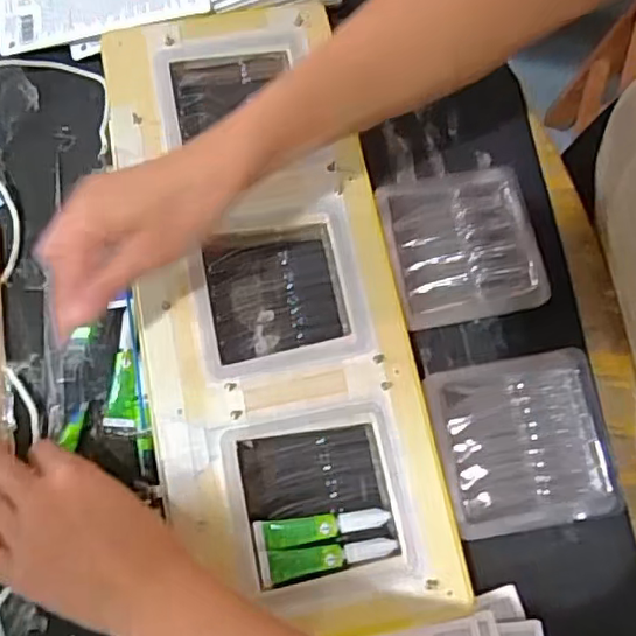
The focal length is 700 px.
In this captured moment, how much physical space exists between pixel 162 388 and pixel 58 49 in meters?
0.277

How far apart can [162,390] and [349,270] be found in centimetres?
14.5

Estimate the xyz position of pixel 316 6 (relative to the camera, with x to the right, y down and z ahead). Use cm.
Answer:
(-0.1, -23.3, 51.0)

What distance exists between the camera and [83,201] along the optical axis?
362 mm

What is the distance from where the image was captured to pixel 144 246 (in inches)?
14.14

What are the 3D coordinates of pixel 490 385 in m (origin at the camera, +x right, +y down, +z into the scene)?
(0.112, 0.043, 0.467)

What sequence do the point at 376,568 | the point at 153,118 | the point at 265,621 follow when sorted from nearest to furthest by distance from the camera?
the point at 265,621 < the point at 376,568 < the point at 153,118

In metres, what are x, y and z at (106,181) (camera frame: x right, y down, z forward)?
(-0.112, -0.073, 0.362)

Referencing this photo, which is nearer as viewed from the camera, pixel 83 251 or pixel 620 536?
pixel 83 251

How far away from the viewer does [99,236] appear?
35.9 centimetres

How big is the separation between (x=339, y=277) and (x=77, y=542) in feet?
0.746

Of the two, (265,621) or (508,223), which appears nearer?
(265,621)

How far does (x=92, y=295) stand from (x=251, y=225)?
0.135 meters

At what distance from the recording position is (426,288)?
49.1 cm

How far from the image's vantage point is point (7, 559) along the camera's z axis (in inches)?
14.53

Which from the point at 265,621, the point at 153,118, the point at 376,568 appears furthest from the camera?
the point at 153,118

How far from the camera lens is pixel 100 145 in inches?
19.66

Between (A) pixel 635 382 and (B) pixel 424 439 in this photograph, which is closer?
(B) pixel 424 439

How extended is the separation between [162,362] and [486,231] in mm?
243

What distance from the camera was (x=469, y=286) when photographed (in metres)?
0.495

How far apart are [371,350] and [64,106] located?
11.63 inches

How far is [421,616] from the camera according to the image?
424 millimetres

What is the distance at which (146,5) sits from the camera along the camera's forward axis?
501mm
